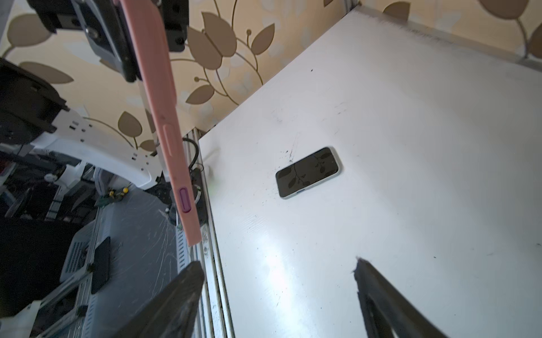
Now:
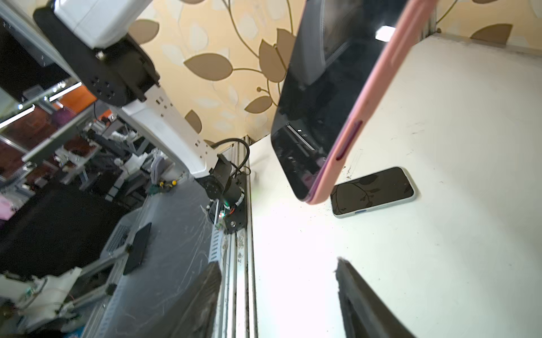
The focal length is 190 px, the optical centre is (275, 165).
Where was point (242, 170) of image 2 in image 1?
[195, 167]
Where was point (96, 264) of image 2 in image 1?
[57, 291]
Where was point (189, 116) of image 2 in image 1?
[123, 119]
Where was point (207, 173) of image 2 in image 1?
[155, 183]
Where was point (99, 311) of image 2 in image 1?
[75, 334]
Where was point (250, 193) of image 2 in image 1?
[207, 188]
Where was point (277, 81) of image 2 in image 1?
[214, 68]
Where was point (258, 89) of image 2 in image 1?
[196, 79]
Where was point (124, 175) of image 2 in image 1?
[62, 190]
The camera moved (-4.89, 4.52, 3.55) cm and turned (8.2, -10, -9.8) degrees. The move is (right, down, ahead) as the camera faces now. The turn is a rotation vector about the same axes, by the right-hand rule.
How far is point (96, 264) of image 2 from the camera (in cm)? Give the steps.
Same point in image 1: (57, 291)
Lens distortion: small, but non-square pixels can throw off triangulation
Estimated depth ~ 72.7 cm
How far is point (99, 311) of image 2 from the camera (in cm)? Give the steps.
Same point in image 1: (75, 334)
Lens distortion: small, but non-square pixels can throw off triangulation
Estimated depth ~ 57.0 cm
